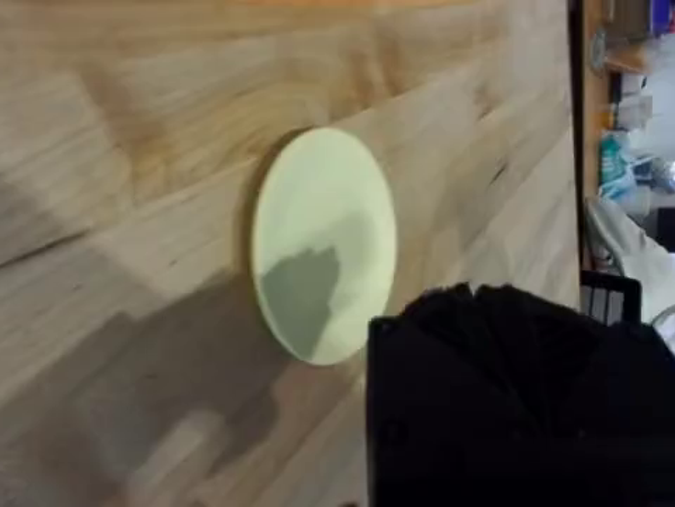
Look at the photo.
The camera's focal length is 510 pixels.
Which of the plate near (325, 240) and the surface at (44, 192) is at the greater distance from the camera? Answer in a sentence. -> In terms of distance to the camera, between the plate near (325, 240) and the surface at (44, 192) the larger belongs to the plate near (325, 240).
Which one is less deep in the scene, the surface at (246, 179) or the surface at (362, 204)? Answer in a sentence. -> Weighing the surface at (246, 179) against the surface at (362, 204) for camera distance, the nearer is the surface at (246, 179).
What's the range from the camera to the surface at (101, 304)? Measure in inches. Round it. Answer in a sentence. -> The distance between the camera and the surface at (101, 304) comes out to 6 inches.
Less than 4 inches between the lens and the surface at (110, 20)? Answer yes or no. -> no
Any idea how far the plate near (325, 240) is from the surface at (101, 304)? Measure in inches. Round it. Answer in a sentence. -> The straight-line distance between the plate near (325, 240) and the surface at (101, 304) is 4 inches.
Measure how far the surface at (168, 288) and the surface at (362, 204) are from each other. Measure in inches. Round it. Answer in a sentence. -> The surface at (362, 204) lies at a distance from the surface at (168, 288) of about 5 inches.
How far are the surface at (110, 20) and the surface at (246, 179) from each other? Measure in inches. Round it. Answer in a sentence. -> The actual distance between the surface at (110, 20) and the surface at (246, 179) is close to 3 inches.
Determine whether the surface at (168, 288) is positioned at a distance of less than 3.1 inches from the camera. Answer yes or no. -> no
